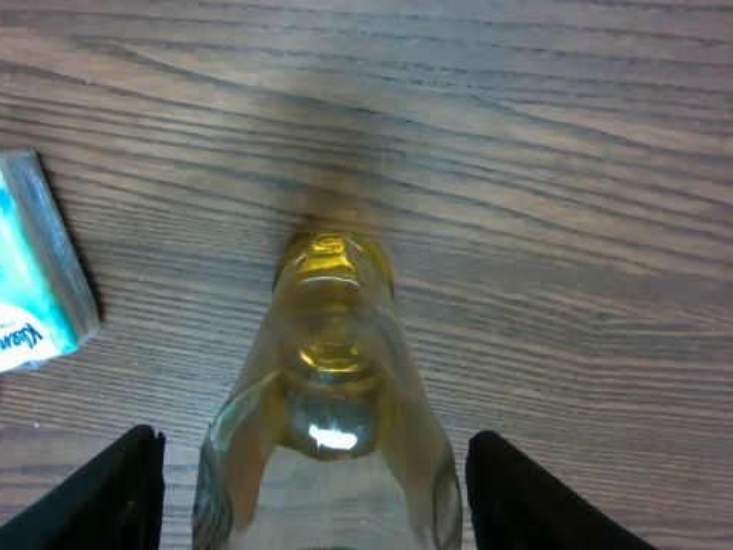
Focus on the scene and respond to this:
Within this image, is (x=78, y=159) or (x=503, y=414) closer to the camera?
(x=78, y=159)

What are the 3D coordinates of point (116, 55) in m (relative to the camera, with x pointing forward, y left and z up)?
(0.170, 0.090, 0.079)

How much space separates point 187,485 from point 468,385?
0.13 meters

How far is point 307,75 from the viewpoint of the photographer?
0.577 ft

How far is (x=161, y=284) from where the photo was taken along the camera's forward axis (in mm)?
193

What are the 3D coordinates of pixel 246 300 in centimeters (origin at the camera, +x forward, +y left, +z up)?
(19.7, 4.9, -1.0)

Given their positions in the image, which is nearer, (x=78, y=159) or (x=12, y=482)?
(x=78, y=159)

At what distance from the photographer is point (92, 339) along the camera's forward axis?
19.8 centimetres

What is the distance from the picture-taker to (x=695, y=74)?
0.18 meters

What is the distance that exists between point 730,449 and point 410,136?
19.5 cm

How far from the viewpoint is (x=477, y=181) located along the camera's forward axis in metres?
0.19

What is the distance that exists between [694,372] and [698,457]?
42mm

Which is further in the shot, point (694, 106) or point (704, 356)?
point (704, 356)

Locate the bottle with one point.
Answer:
[332,352]

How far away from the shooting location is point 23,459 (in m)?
0.21

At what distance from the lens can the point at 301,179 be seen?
0.609 feet

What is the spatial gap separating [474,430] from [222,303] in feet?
0.39

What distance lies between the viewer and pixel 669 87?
0.18 m
